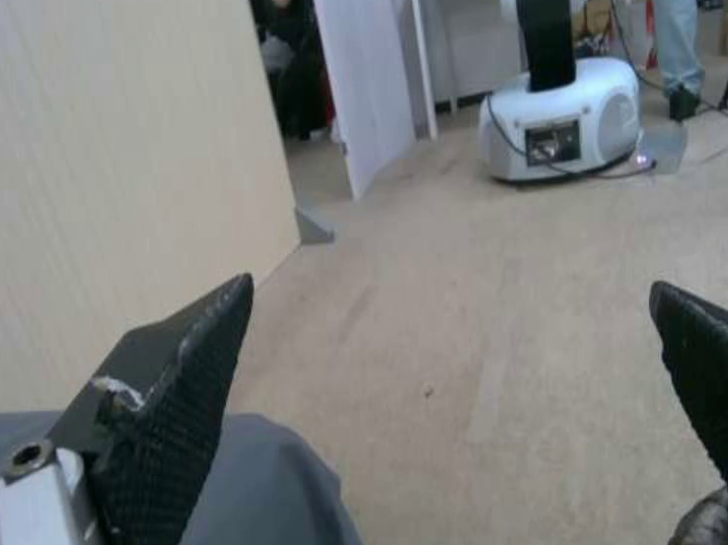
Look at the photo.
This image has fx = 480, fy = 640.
The real-world distance between pixel (190, 86) and pixel (372, 306) is approximately 67 centimeters.
The camera is separated from pixel (372, 306) by 126 centimeters.
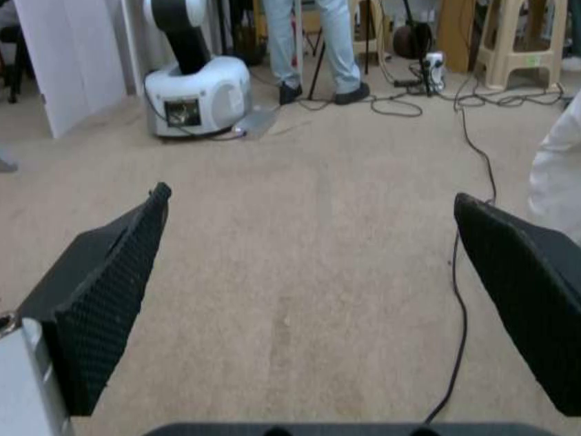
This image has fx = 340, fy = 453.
The real-world distance between pixel (371, 327) and pixel (109, 69) is approximately 226 centimeters.
The camera is separated from pixel (140, 161) by 149 centimeters.
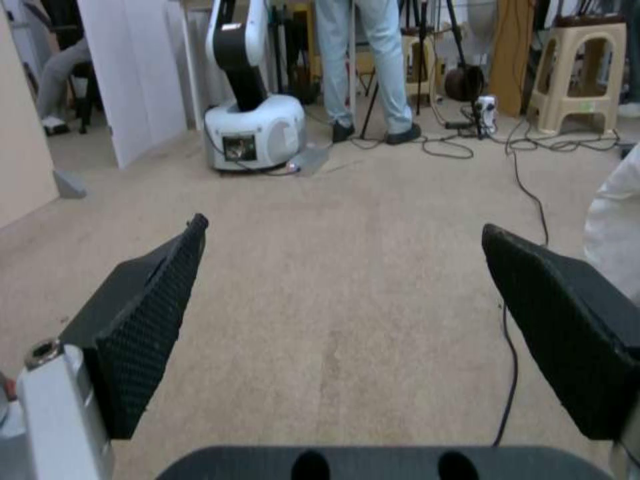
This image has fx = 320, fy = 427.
The real-world distance between pixel (278, 212) and pixel (297, 242) is approximately 23 centimeters.
The camera is separated from pixel (433, 297) by 86 centimeters.
